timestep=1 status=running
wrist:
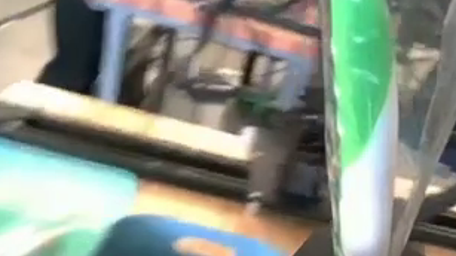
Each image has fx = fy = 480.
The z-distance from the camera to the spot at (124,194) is 454 mm.
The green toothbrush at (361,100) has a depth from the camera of 71 mm.
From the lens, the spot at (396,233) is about 77 mm away.
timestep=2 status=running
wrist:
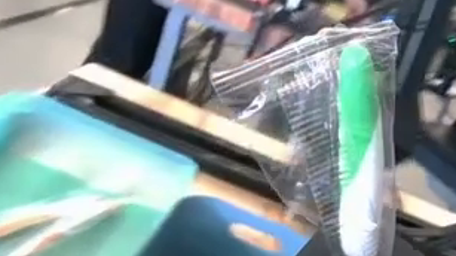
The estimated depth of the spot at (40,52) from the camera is 2971 mm.
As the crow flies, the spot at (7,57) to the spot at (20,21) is 603 mm.
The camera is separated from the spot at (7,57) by 2787 mm.
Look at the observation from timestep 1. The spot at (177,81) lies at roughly 2660 mm from the camera.
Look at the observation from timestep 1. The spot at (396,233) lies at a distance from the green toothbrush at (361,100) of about 24 mm.
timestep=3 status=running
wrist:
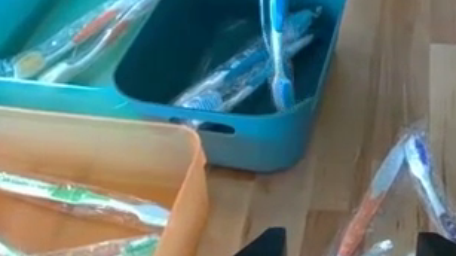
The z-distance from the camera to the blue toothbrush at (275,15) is 337 mm.
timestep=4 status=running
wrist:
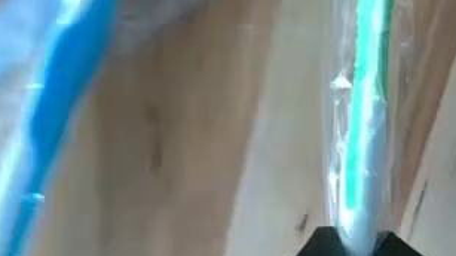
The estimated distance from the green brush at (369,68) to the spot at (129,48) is 59 mm.
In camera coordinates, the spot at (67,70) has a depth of 126 mm.
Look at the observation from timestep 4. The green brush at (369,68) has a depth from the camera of 115 mm.
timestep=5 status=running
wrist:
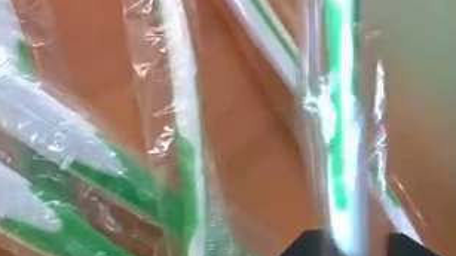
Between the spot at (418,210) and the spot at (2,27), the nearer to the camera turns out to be the spot at (2,27).
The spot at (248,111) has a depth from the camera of 159 mm.
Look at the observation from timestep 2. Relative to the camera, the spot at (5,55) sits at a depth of 2799 mm.
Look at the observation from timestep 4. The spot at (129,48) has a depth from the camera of 125 mm.
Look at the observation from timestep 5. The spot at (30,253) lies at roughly 120 mm from the camera.
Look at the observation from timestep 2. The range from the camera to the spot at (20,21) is 3303 mm.
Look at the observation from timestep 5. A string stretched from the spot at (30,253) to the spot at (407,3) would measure 134 mm.
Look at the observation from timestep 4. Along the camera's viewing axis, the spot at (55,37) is 124 mm out.
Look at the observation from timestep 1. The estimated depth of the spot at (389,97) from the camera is 71 mm.
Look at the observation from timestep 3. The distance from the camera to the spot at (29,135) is 392 mm.
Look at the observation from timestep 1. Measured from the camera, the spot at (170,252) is 397 mm away.
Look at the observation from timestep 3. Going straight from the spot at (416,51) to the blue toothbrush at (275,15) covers 174 mm.
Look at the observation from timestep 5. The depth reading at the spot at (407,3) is 159 mm.
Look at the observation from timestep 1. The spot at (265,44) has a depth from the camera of 1601 mm.
